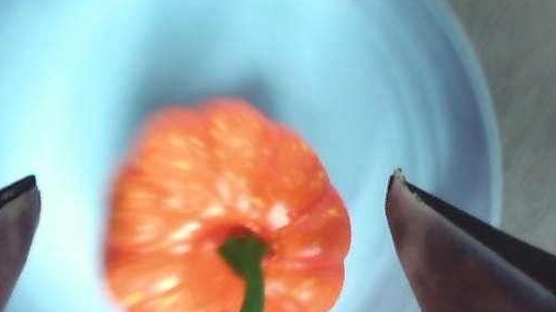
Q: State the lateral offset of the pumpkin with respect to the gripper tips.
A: Right 0.2 centimetres.
